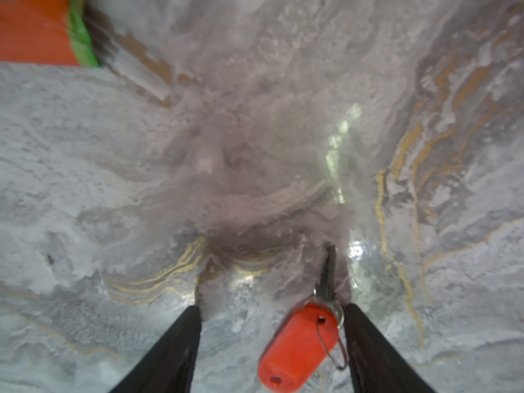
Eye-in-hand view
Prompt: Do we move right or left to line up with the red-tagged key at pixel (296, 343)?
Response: I'd say right.

